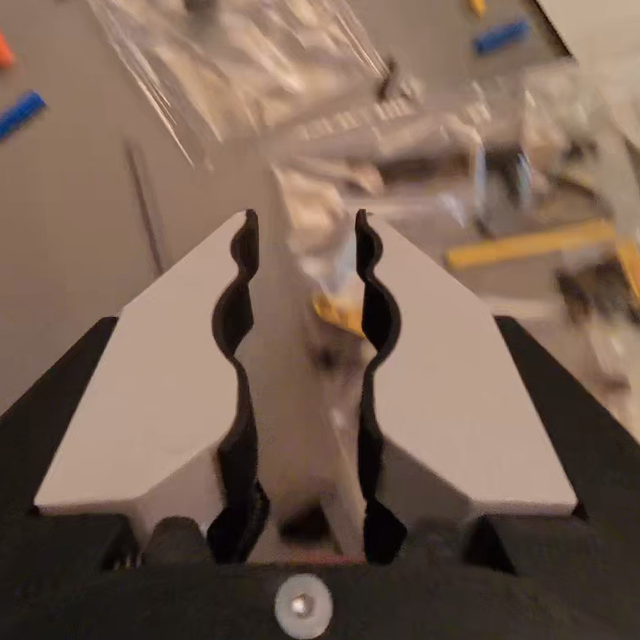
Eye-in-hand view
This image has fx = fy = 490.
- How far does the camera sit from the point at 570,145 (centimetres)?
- About 20.3 centimetres.
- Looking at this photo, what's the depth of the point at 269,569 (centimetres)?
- About 5.6 centimetres.
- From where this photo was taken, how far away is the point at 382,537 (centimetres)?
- About 19.2 centimetres.
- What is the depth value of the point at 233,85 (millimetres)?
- About 189 millimetres.
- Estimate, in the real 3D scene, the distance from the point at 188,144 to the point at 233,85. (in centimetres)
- About 3.1 centimetres.
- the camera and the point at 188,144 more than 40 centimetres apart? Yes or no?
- No.
